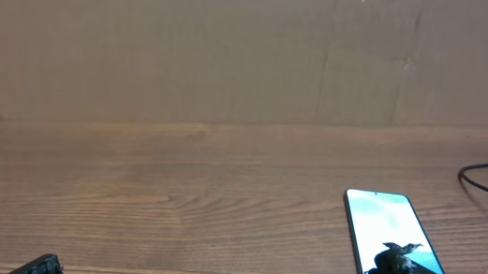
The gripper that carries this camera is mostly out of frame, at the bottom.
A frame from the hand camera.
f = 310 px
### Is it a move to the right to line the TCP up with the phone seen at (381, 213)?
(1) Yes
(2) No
(1)

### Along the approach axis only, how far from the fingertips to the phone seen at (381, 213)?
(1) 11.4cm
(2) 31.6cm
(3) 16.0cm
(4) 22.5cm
(4)

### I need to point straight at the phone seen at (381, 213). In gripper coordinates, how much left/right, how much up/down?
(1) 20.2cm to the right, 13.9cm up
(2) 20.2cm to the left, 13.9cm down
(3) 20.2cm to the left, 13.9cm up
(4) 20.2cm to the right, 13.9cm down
(4)

